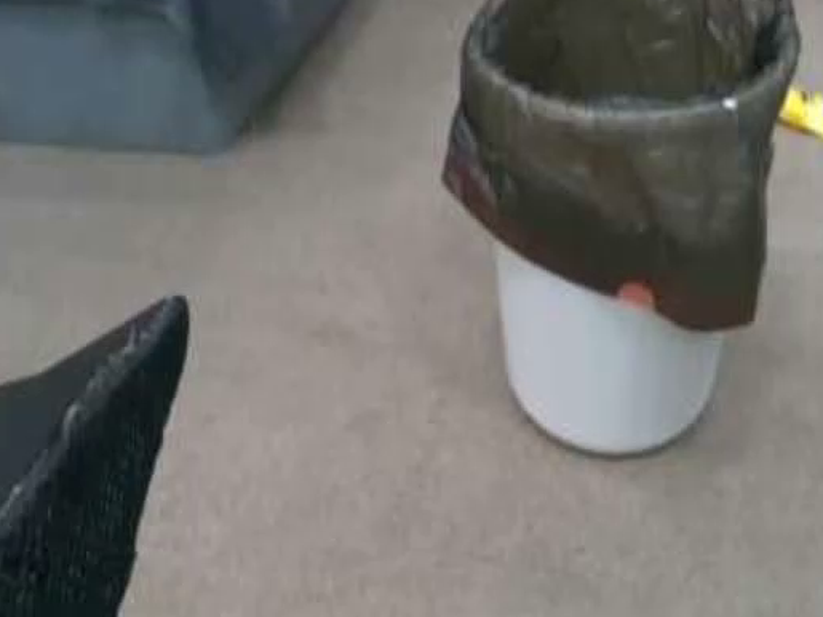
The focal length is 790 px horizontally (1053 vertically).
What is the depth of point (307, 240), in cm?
94.5
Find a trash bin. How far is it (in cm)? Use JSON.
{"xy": [625, 72], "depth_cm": 73.8}
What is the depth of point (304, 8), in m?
1.24
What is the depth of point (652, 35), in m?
0.72
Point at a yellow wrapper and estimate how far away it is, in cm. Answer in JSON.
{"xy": [817, 115], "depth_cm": 101.3}
